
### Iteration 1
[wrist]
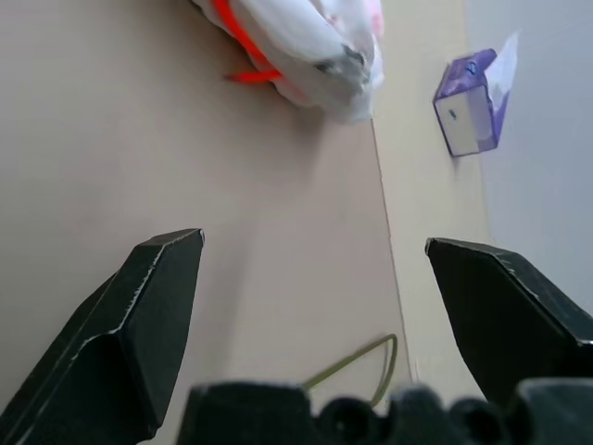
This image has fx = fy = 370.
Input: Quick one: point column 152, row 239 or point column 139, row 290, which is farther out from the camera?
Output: point column 152, row 239
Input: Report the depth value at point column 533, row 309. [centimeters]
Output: 6.3
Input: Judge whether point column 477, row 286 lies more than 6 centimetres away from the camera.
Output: Yes.

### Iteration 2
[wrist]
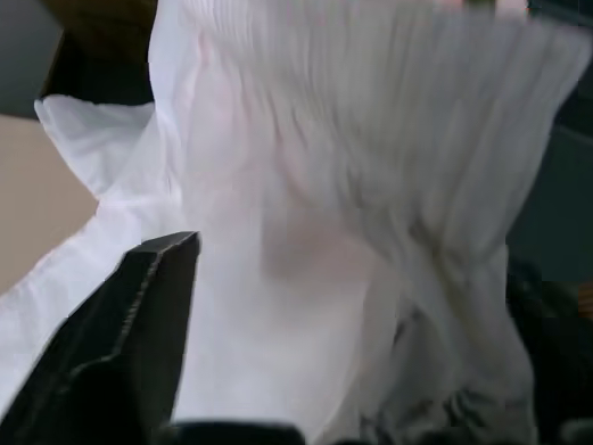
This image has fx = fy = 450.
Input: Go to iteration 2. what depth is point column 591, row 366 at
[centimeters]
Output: 6.3
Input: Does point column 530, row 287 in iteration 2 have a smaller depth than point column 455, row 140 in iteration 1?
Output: Yes.
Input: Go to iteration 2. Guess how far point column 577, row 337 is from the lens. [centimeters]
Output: 6.7
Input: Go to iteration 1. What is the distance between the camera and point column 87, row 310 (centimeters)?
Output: 6.2
